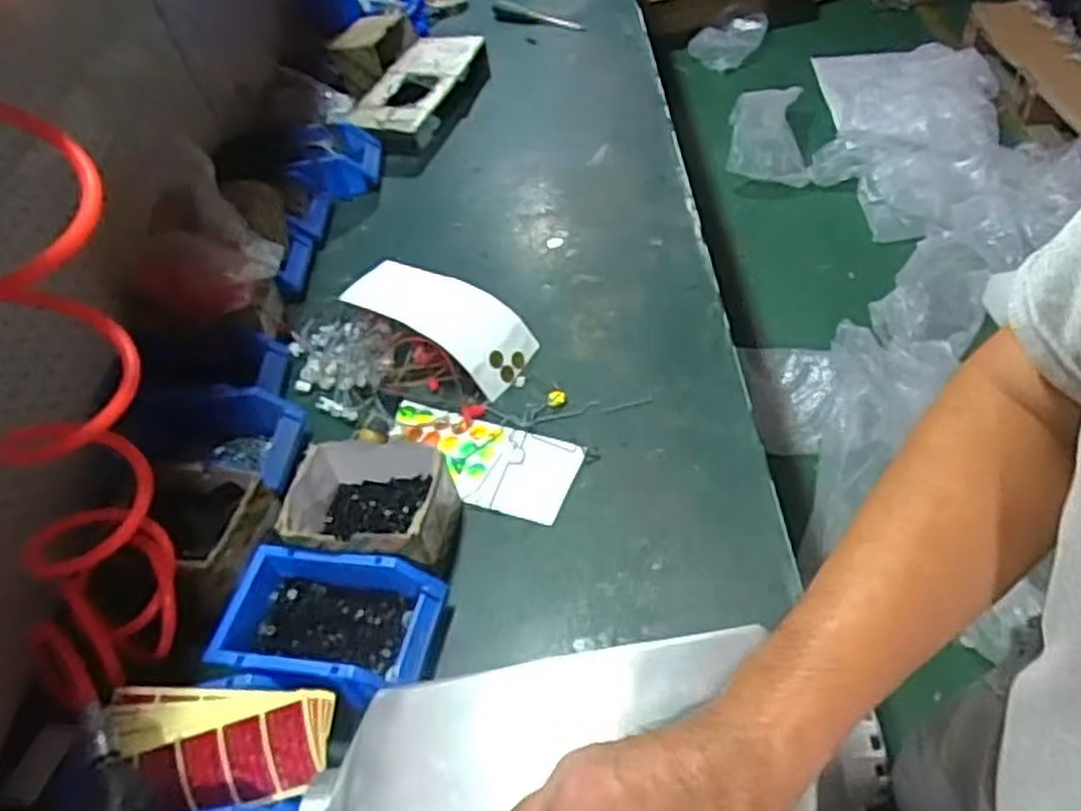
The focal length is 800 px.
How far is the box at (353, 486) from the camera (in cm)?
81.8
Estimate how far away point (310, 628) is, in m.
0.710
